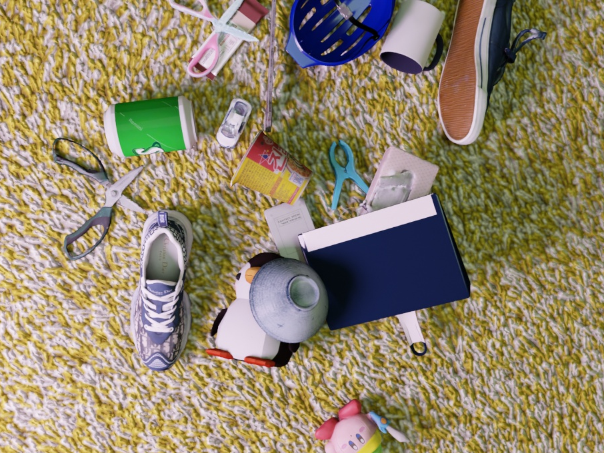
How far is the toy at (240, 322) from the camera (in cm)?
102.1
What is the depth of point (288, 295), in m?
0.91
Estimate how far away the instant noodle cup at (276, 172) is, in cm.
101.9
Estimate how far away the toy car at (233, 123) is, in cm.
104.8
